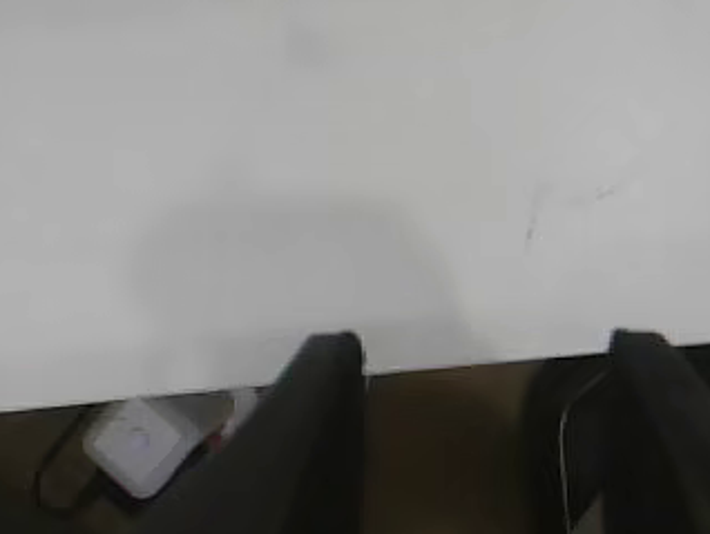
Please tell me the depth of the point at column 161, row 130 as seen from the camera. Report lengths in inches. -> roughly 13.5 in
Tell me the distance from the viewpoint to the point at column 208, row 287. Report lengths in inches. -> roughly 13.5 in
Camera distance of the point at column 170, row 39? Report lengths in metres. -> roughly 0.343 m
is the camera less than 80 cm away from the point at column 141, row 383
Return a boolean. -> true
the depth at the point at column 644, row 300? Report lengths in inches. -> roughly 13.0 in
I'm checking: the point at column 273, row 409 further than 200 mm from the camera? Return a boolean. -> false
